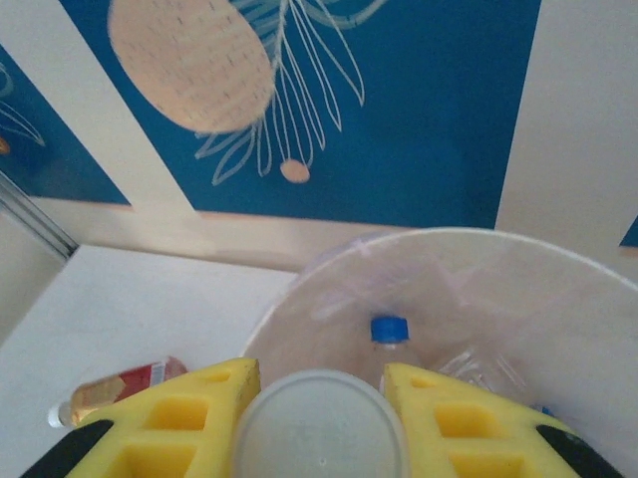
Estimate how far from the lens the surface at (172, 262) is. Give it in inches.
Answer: 28.1
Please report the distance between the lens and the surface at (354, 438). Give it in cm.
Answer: 6.3
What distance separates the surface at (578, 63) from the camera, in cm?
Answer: 28.7
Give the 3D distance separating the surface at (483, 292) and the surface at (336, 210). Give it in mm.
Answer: 254
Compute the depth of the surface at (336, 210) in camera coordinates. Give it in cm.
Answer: 50.2
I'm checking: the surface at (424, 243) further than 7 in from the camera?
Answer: Yes.
